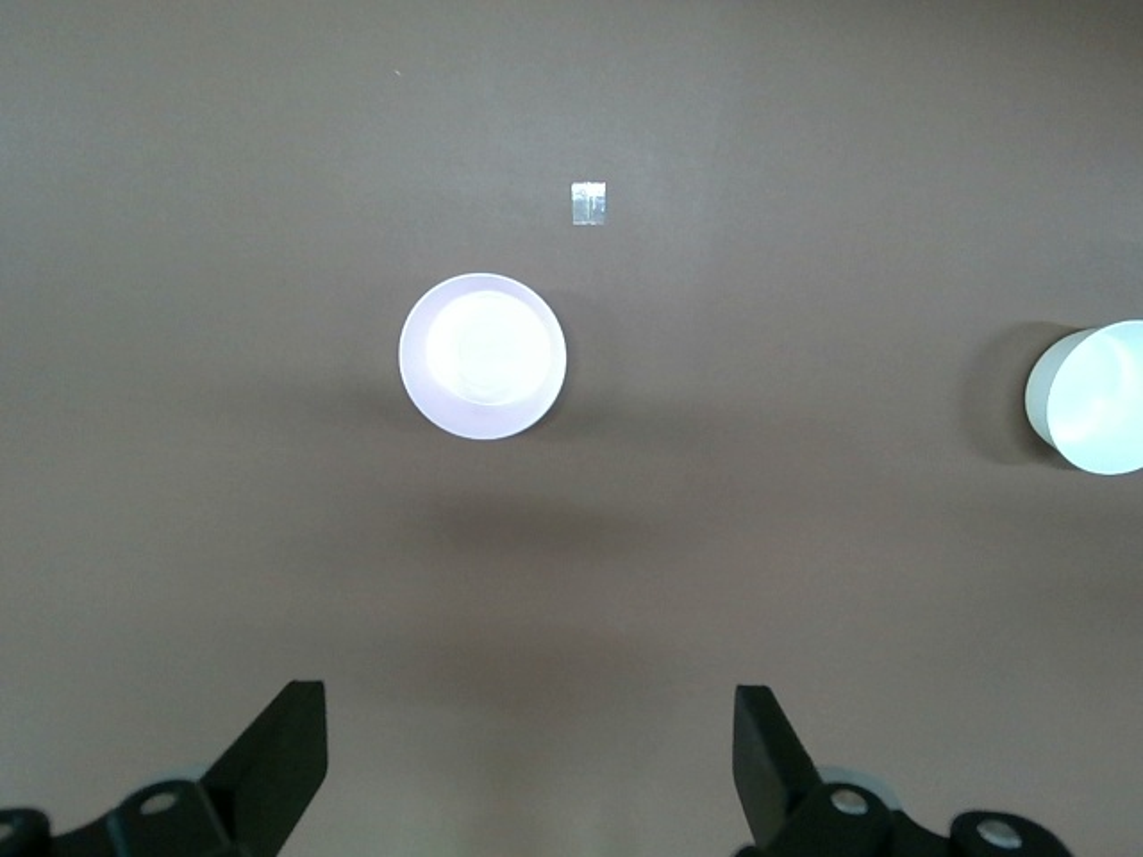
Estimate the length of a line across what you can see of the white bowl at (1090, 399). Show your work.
Actual size ≈ 11.0 cm
Edge pixels: (1083, 331), (1083, 470)
Size in pixels = 470 - 331 = 139 px
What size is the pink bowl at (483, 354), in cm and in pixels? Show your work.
Actual size ≈ 12.4 cm
Edge pixels: (399, 357), (567, 357)
Size in pixels = 567 - 399 = 168 px
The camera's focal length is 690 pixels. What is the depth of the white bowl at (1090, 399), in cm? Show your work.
Depth = focal length · actual size / size in pixels = 690 · 11.0 / 139 = 54.6 cm
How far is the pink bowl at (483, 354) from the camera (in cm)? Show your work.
Depth = focal length · actual size / size in pixels = 690 · 12.4 / 168 = 50.9 cm
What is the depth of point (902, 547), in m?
0.590
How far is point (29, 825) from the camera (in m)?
0.097
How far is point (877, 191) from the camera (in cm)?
52.2
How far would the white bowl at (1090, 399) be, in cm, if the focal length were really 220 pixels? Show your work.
Depth = focal length · actual size / size in pixels = 220 · 11.0 / 139 = 17.4 cm
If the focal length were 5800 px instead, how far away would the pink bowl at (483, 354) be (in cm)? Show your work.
Depth = focal length · actual size / size in pixels = 5800 · 12.4 / 168 = 428.1 cm
